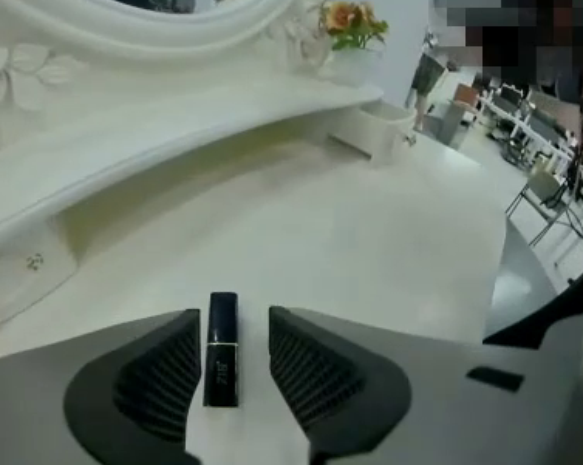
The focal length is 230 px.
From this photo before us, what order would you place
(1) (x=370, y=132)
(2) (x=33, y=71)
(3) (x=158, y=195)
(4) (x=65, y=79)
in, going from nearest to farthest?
1. (2) (x=33, y=71)
2. (4) (x=65, y=79)
3. (3) (x=158, y=195)
4. (1) (x=370, y=132)

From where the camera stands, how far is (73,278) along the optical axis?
144 mm

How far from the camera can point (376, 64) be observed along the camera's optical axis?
1.201 ft

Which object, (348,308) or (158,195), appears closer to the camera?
(348,308)

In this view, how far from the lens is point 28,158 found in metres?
0.108

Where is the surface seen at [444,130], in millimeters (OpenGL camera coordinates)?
(2460, 1480, -3287)

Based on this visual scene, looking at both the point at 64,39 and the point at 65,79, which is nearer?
the point at 64,39

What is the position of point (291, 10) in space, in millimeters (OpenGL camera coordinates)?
(20, 341, -272)

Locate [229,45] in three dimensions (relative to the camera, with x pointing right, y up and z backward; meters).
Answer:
(-0.067, 0.233, -0.228)

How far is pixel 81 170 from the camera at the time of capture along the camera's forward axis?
0.110m

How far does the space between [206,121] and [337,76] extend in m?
0.305

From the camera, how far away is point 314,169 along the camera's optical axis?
1.073 ft

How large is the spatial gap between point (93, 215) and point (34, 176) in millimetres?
99

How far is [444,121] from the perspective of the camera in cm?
325.7

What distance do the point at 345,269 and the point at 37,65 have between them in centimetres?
34.0

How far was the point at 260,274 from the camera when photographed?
20.0 cm

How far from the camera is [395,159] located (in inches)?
15.04

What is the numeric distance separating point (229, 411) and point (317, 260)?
14.1 centimetres

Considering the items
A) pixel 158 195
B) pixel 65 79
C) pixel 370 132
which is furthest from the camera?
pixel 370 132

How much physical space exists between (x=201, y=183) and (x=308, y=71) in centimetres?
30.7

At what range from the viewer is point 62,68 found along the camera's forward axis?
0.370 feet

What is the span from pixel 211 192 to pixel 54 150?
0.166 metres
